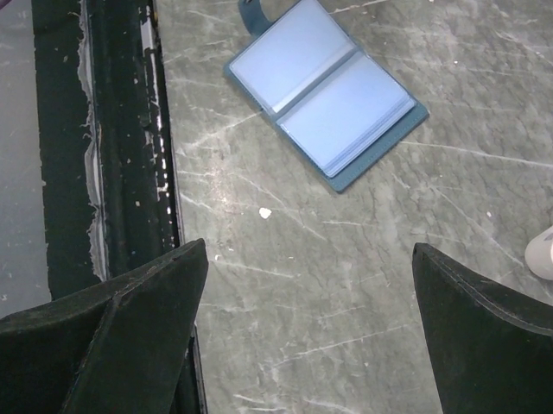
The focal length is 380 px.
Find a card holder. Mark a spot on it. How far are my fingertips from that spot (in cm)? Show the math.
Where the fingertips would meet: pixel (306, 252), depth ≈ 14.9 cm
Card holder: pixel (333, 103), depth ≈ 31.5 cm
Forward = object depth - fingertip depth = 31.5 - 14.9 = 16.6 cm
Right of the fingertips ≈ 1.6 cm
Down from the fingertips ≈ -10.4 cm
Distance = sqrt(forward^2 + right^2 + down^2) = sqrt(16.6^2 + 1.6^2 + (-10.4)^2) = 19.7 cm
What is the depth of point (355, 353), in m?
0.290
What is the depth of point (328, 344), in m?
0.293
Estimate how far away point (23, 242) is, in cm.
32.9
